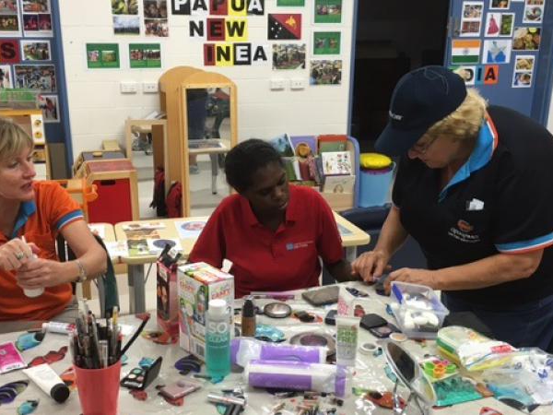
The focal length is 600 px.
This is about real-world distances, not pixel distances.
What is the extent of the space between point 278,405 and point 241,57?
150 inches

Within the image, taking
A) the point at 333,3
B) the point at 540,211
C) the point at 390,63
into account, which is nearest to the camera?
the point at 540,211

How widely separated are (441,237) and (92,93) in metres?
3.42

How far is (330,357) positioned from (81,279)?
2.61 ft

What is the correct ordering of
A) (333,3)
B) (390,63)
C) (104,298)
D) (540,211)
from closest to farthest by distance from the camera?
(540,211), (104,298), (333,3), (390,63)

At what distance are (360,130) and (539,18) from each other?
6.52ft

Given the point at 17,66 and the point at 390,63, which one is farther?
the point at 390,63

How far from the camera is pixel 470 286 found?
1741 mm

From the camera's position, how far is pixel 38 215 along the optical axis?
6.25 feet

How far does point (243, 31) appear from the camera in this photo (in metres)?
4.67

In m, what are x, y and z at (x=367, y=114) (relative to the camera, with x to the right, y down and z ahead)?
(0.96, -0.98, 6.39)

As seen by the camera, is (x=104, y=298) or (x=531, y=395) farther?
(x=104, y=298)

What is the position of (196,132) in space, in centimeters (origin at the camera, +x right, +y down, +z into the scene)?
(-61, -57, 455)

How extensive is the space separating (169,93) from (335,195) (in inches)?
61.1

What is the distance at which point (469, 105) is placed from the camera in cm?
163

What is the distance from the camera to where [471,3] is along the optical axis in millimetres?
5172

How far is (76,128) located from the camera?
4562 mm

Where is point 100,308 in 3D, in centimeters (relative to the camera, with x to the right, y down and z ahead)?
(-60, 34, 201)

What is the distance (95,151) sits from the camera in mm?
4484

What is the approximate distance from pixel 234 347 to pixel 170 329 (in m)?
0.21

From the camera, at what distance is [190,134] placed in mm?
4545

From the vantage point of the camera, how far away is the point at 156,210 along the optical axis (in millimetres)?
4823

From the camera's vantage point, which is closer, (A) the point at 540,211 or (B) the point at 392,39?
(A) the point at 540,211
